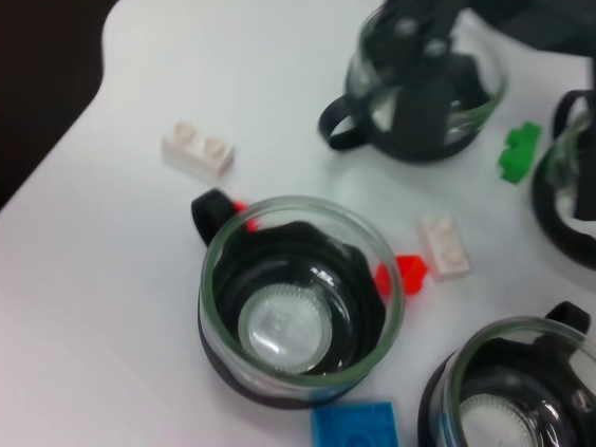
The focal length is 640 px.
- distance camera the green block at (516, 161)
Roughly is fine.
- Looks like 33 centimeters.
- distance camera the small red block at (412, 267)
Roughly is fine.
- Looks like 28 centimeters.
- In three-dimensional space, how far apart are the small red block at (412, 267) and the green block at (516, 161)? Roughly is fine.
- 9 centimeters
